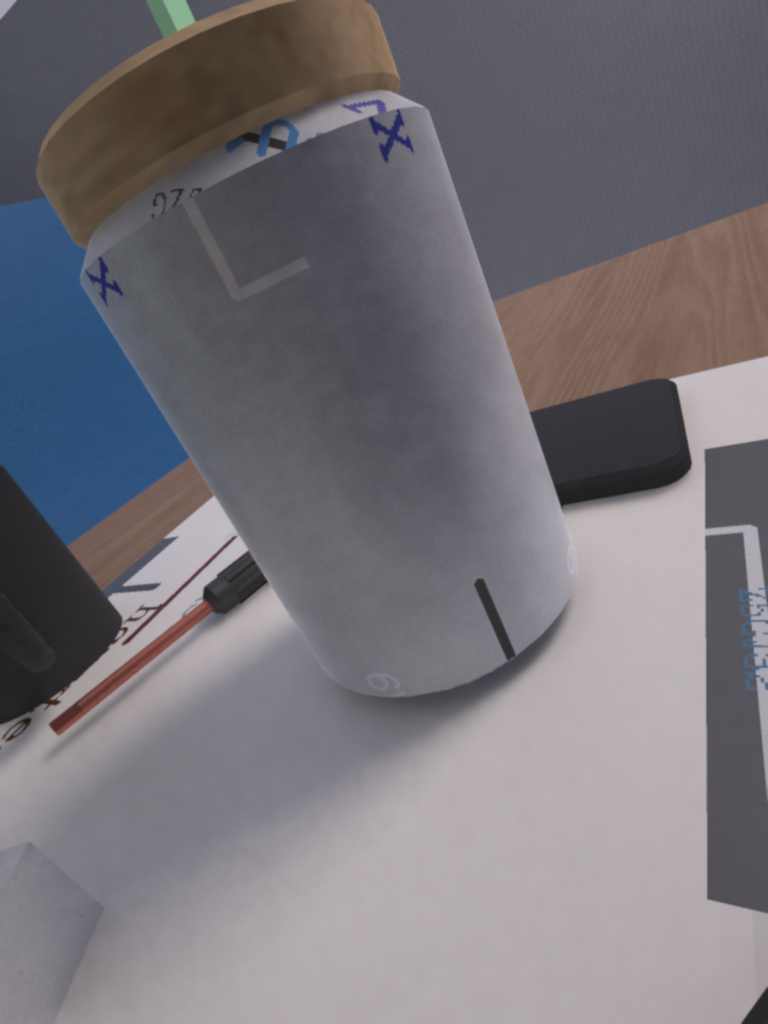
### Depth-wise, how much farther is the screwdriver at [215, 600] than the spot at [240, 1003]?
Something like 11.9 centimetres.

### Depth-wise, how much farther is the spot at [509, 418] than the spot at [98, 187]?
Something like 2.8 centimetres.

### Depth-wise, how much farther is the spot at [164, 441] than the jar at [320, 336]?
Something like 60.5 centimetres.

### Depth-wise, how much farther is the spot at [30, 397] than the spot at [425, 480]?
Something like 47.0 centimetres.

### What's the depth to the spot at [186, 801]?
It's roughly 14.3 centimetres from the lens.

